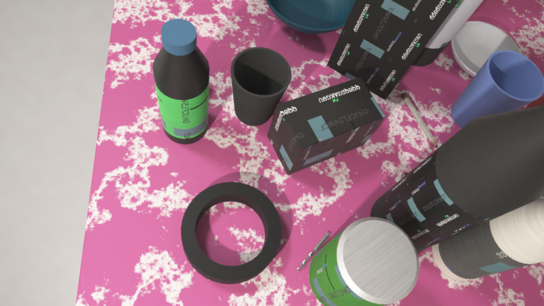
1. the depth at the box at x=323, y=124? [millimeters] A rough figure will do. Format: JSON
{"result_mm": 438}
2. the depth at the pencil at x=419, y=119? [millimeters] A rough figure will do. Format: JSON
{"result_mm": 545}
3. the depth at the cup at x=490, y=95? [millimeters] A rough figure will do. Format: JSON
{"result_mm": 484}
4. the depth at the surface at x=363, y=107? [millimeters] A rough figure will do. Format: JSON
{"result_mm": 456}
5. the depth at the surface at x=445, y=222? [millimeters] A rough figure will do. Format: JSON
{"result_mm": 361}
